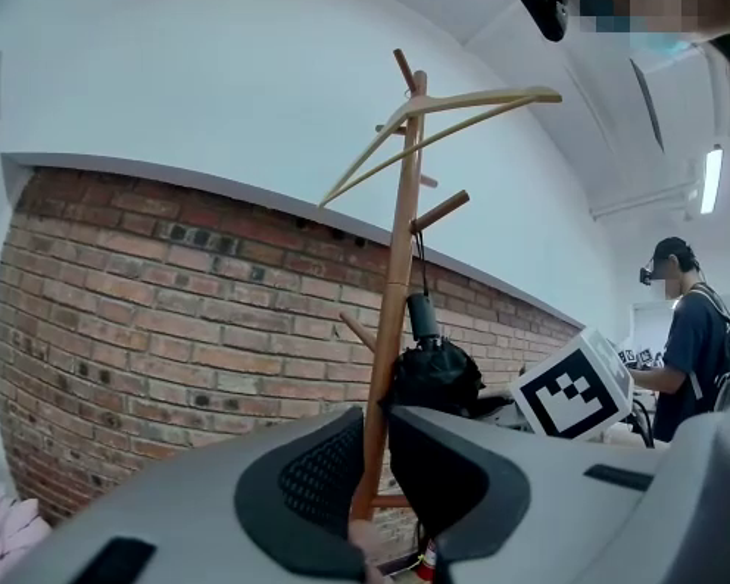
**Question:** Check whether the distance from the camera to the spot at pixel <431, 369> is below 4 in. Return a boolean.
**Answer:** false

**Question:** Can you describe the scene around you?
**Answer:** You are in a room with a brick lower wall and a white upper wall, and your gripper is in front of a wooden coat stand. A hanger and a black item hang from the stand. To the right there is a cube with a black-and-white marker pattern, and a person in a dark cap and dark shirt stands in the background.

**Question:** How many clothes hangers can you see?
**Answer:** One clothes hanger.

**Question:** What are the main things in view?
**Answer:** A wooden coat stand, a hanger, a black hanging item, a cube with a black-and-white marker, a brick wall, a ceiling light and a person in a cap.

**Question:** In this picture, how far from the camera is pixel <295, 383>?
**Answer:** ~22.4 in

